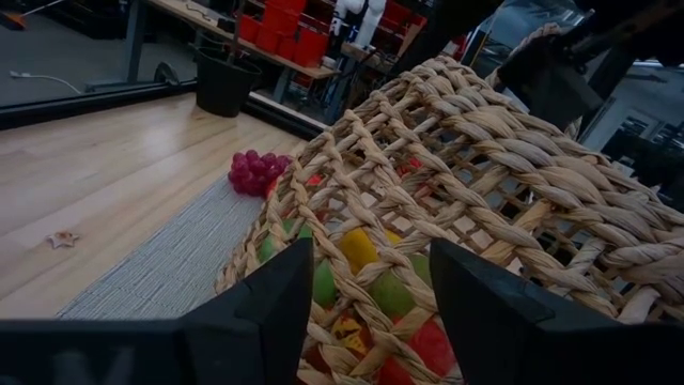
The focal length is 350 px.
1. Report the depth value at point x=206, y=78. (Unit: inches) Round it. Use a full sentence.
From the viewpoint of this photo, point x=206, y=78 is 26 inches away.
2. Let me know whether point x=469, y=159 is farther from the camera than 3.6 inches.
yes
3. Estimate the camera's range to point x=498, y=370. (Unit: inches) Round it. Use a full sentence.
Point x=498, y=370 has a depth from the camera of 3 inches.
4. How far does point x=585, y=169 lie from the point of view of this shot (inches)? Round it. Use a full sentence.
Seen from the camera, point x=585, y=169 lies at a depth of 6 inches.
